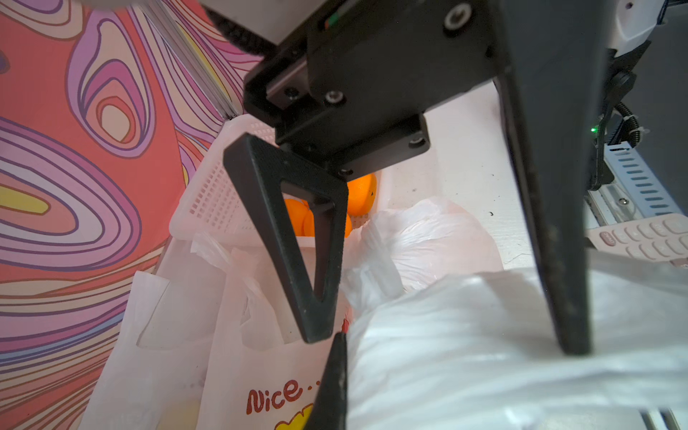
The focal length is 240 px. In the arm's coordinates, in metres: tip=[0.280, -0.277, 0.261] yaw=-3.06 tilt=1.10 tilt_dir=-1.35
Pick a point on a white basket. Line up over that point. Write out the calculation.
White basket: at (211, 211)
Spot straight below the gripper: (399, 378)
Error right in the picture ≈ -0.306 m
Error up in the picture ≈ 0.243 m
Picture right, in the arm's axes = (cos(yaw), sin(yaw)) = (cos(-3.06), sin(-3.06)) = (-0.997, -0.082)
Picture up, in the arm's axes = (-sin(yaw), cos(yaw)) = (0.082, -0.997)
Move = error right × picture right + error up × picture up = -0.306 × (-0.997, -0.082) + 0.243 × (0.082, -0.997) = (0.325, -0.217) m
Goal = tip + move = (0.280, -0.277) + (0.325, -0.217) = (0.605, -0.494) m
Distance to move = √(0.325² + (-0.217)²) = 0.391 m
Already lined up (within 0.02 m)? 0.391 ≥ 0.02, so no
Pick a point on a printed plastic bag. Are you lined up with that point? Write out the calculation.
Printed plastic bag: at (149, 386)
Spot straight below the gripper: (399, 378)
Error right in the picture ≈ -0.370 m
Error up in the picture ≈ -0.007 m
Picture right, in the arm's axes = (cos(yaw), sin(yaw)) = (cos(-3.06), sin(-3.06)) = (-0.997, -0.082)
Picture up, in the arm's axes = (-sin(yaw), cos(yaw)) = (0.082, -0.997)
Move = error right × picture right + error up × picture up = -0.370 × (-0.997, -0.082) + (-0.007) × (0.082, -0.997) = (0.368, 0.037) m
Goal = tip + move = (0.280, -0.277) + (0.368, 0.037) = (0.648, -0.240) m
Distance to move = √(0.368² + 0.037²) = 0.370 m
Lined up (within 0.02 m)? 0.370 ≥ 0.02, so no
